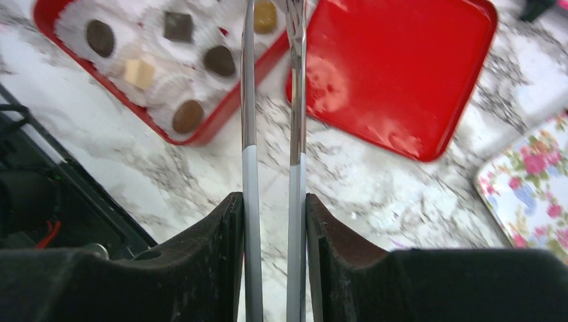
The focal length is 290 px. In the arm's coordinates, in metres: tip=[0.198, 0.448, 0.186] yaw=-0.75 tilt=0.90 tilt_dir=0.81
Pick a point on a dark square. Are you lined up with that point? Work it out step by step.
Dark square: at (178, 21)
Spot straight below the gripper: (280, 184)
Gap right in the picture ≈ -0.100 m
Gap up in the picture ≈ 0.166 m
Picture right, in the arm's axes = (cos(yaw), sin(yaw)) = (cos(-0.75), sin(-0.75)) = (0.732, -0.682)
Picture up, in the arm's axes = (-sin(yaw), cos(yaw)) = (0.682, 0.732)
Move = gap right * picture right + gap up * picture up = -0.100 * (0.732, -0.682) + 0.166 * (0.682, 0.732) = (0.040, 0.190) m
New position = tip + move = (0.198, 0.448) + (0.040, 0.190) = (0.238, 0.638) m
Length of the move = sqrt(0.040^2 + 0.190^2) = 0.194 m
Lined up (within 0.02 m)? 0.194 >= 0.02, so no
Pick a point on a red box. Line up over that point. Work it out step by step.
Red box: at (226, 111)
Spot straight below the gripper: (280, 184)
Gap right in the picture ≈ -0.050 m
Gap up in the picture ≈ 0.073 m
Picture right, in the arm's axes = (cos(yaw), sin(yaw)) = (cos(-0.75), sin(-0.75)) = (0.732, -0.682)
Picture up, in the arm's axes = (-sin(yaw), cos(yaw)) = (0.682, 0.732)
Move = gap right * picture right + gap up * picture up = -0.050 * (0.732, -0.682) + 0.073 * (0.682, 0.732) = (0.013, 0.088) m
New position = tip + move = (0.198, 0.448) + (0.013, 0.088) = (0.211, 0.536) m
Length of the move = sqrt(0.013^2 + 0.088^2) = 0.089 m
Lined up to begin with (within 0.02 m)? 0.089 >= 0.02, so no
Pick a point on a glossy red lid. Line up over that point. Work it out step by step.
Glossy red lid: at (397, 50)
Spot straight below the gripper: (280, 184)
Gap right in the picture ≈ 0.127 m
Gap up in the picture ≈ 0.142 m
Picture right, in the arm's axes = (cos(yaw), sin(yaw)) = (cos(-0.75), sin(-0.75)) = (0.732, -0.682)
Picture up, in the arm's axes = (-sin(yaw), cos(yaw)) = (0.682, 0.732)
Move = gap right * picture right + gap up * picture up = 0.127 * (0.732, -0.682) + 0.142 * (0.682, 0.732) = (0.190, 0.017) m
New position = tip + move = (0.198, 0.448) + (0.190, 0.017) = (0.388, 0.465) m
Length of the move = sqrt(0.190^2 + 0.017^2) = 0.191 m
Lined up to begin with (within 0.02 m)? 0.191 >= 0.02, so no
